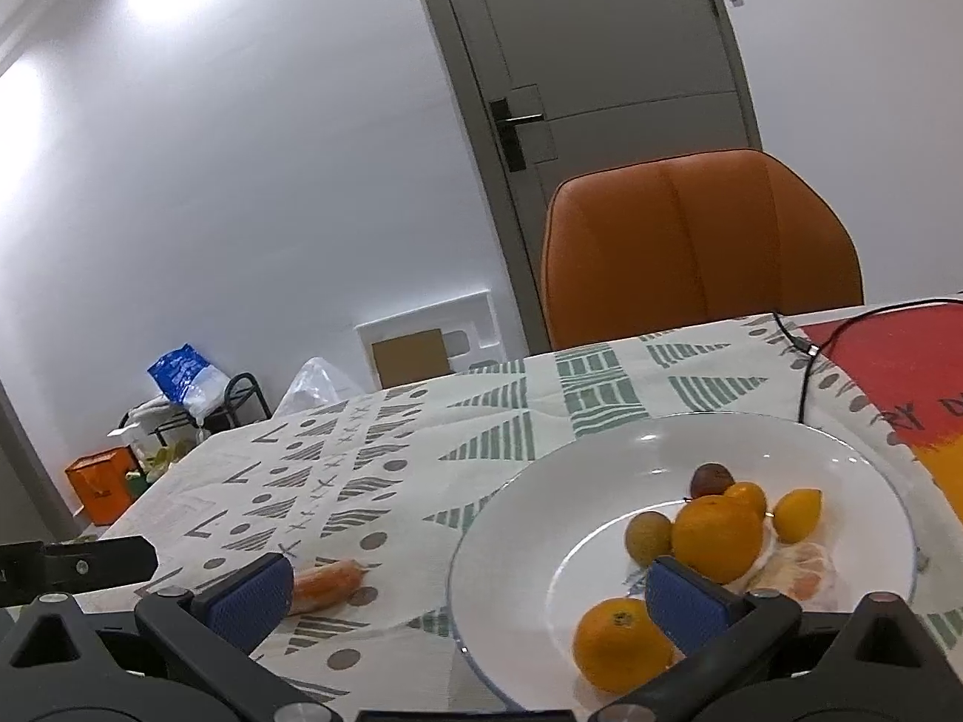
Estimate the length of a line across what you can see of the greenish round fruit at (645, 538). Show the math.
Actual size ≈ 2.4 cm
Opposite edges: (626, 550), (672, 523)
Size in pixels = √((672 - 626)² + (550 - 523)²) = 53 px
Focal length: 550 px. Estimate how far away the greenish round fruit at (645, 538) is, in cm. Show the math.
Distance = focal length · actual size / size in pixels = 550 · 2.4 / 53 = 24.9 cm
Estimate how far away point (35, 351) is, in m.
2.037
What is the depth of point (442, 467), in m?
0.395
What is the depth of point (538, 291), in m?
1.679
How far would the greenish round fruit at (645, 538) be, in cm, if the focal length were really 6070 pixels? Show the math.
Distance = focal length · actual size / size in pixels = 6070 · 2.4 / 53 = 274.9 cm
